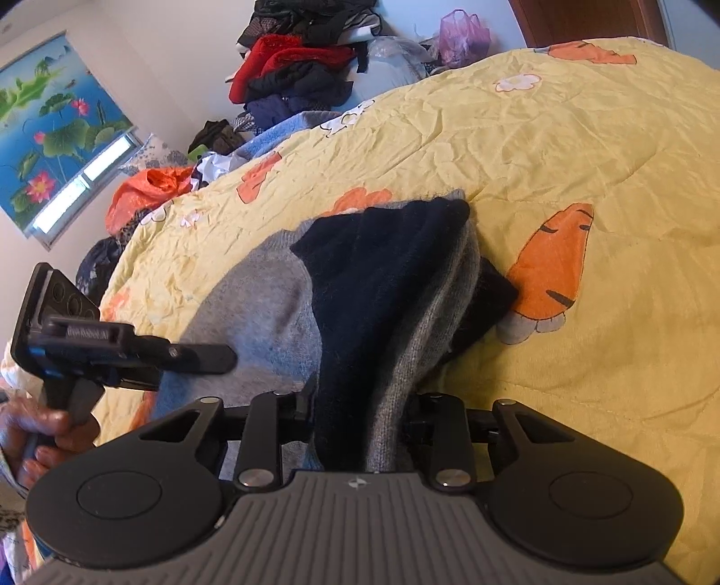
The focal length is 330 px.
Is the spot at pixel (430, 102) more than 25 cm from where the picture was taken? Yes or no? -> yes
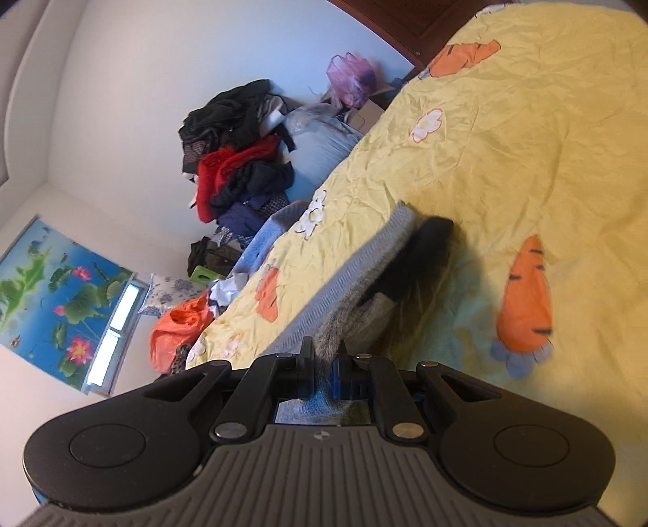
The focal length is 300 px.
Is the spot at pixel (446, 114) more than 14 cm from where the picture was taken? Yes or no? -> yes
